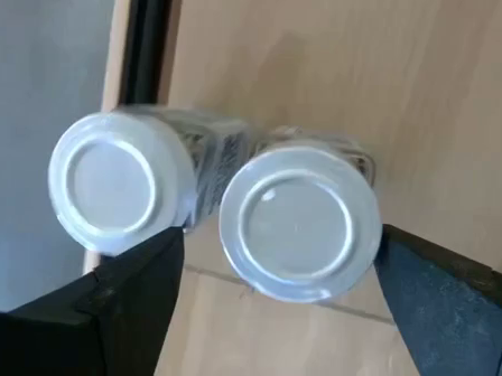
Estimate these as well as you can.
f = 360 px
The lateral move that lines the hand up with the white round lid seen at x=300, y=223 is six millimetres right.
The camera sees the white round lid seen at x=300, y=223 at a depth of ninety-eight millimetres.
